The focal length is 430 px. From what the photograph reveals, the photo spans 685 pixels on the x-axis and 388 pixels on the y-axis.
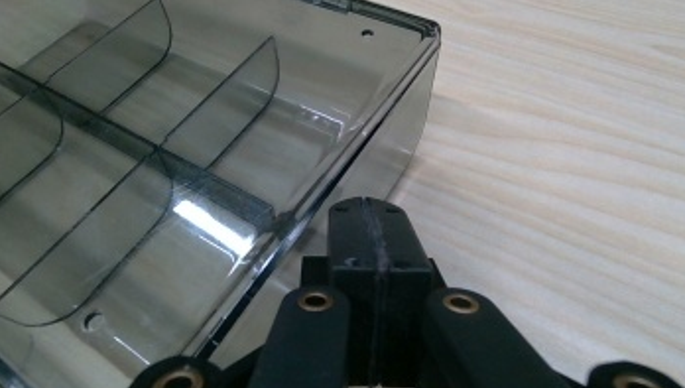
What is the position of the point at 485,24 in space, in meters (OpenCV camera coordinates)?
(0.064, -0.076, 0.197)

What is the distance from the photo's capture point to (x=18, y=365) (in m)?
0.119

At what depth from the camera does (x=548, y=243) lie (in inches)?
5.33

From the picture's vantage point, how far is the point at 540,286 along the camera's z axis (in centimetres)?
12.8

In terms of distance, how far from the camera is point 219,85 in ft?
0.598

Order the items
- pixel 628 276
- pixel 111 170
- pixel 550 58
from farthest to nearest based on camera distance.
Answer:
pixel 550 58, pixel 111 170, pixel 628 276

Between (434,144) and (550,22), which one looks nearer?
(434,144)

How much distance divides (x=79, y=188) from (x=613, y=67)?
21.4cm

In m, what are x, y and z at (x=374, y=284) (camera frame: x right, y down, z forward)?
(0.006, 0.016, 0.074)

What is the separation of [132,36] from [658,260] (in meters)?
0.233

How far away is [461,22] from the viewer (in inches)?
7.83

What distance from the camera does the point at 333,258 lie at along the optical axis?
3.03 inches

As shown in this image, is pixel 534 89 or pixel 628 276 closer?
pixel 628 276

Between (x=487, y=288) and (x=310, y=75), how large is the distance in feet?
0.366

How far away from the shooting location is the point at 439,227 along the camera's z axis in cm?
14.0

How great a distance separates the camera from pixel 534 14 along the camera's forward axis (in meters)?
0.199

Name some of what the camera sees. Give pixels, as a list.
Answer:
- smoky clear organizer box (201, 93)

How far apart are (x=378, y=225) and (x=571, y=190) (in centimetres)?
9.0
